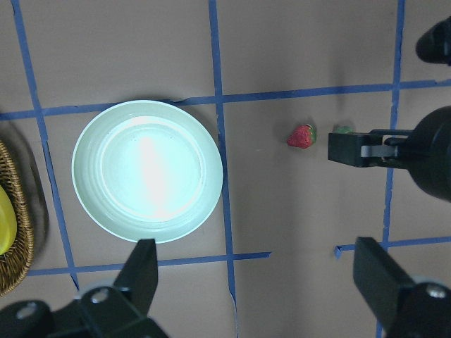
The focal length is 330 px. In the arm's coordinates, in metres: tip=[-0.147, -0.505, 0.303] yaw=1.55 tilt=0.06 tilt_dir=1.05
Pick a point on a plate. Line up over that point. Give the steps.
Plate: at (148, 167)
Where the gripper would land: (232, 144)
Gap right in the image: about -0.115 m
Gap up in the image: about -0.027 m
Image right, in the arm's axes = (cos(yaw), sin(yaw)) = (cos(1.55), sin(1.55)) = (0.021, 1.000)
Image up, in the arm's axes = (-sin(yaw), cos(yaw)) = (-1.000, 0.021)
Move = gap right * image right + gap up * image up = -0.115 * (0.021, 1.000) + (-0.027) * (-1.000, 0.021) = (0.025, -0.116) m
Goal = tip + move = (-0.147, -0.505) + (0.025, -0.116) = (-0.122, -0.621) m
Distance to move = sqrt(0.025^2 + (-0.116)^2) = 0.119 m
Already lined up (within 0.02 m)? 0.119 >= 0.02, so no
